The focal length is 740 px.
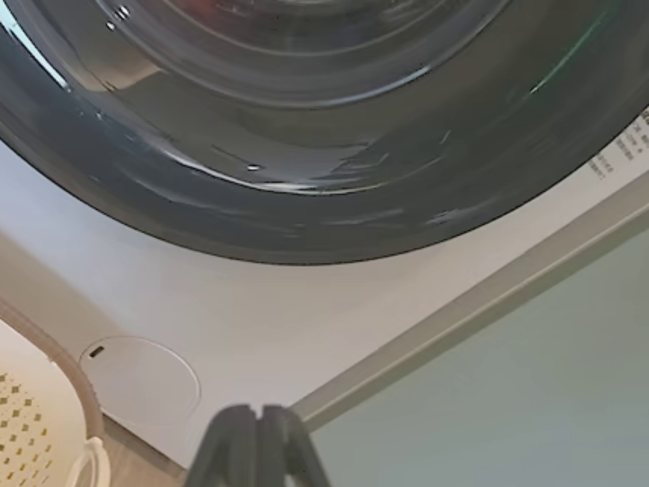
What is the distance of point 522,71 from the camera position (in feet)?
1.460

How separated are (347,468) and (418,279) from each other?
0.240 metres

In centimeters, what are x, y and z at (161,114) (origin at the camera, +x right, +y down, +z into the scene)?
(-10.2, -8.0, 47.2)

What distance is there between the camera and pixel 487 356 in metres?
0.602

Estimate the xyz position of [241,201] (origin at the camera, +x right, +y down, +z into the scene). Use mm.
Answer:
(-54, -26, 490)

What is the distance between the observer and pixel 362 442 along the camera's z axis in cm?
67.2

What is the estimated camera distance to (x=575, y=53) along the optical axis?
0.435 meters

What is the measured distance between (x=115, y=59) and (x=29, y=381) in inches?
9.19

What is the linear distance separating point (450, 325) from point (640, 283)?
0.456 feet

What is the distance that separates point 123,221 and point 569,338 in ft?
1.140

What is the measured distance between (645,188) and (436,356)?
0.201 metres

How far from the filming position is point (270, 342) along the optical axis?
1.982 feet

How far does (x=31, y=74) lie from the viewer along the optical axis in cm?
45.8

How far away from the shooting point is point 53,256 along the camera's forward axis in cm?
57.1

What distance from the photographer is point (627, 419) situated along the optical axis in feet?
2.084

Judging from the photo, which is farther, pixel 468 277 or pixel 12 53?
pixel 468 277

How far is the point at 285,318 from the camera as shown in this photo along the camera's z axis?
23.13 inches

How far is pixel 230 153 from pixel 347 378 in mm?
241

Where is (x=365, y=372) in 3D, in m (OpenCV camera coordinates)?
(0.034, 0.109, 0.623)
